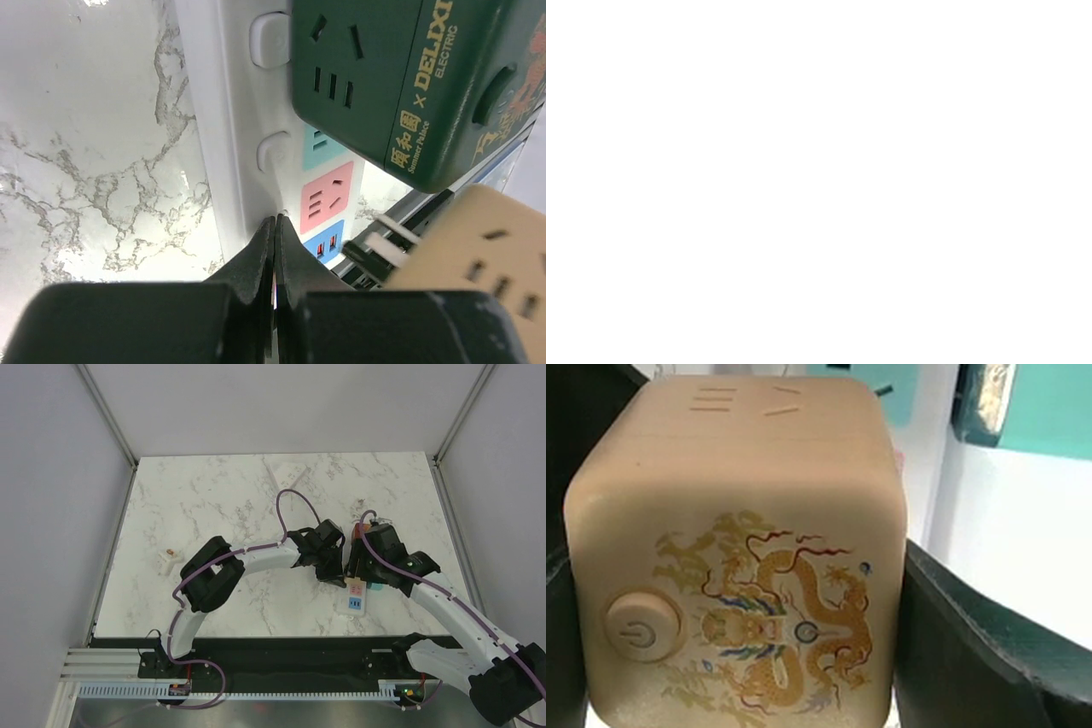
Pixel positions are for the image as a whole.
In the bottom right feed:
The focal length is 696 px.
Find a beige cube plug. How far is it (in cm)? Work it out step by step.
Position in the image: (738, 540)
Endpoints: (569, 553), (904, 565)
Span in pixels = sqrt((904 - 569)^2 + (565 - 553)^2) = 335 px
Actual span: about 5.5 cm
Depth = focal length * actual span / span in pixels = 696 * 5.5 / 335 = 11.4 cm
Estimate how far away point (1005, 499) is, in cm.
24.6
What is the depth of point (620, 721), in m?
0.127
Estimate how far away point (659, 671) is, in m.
0.122
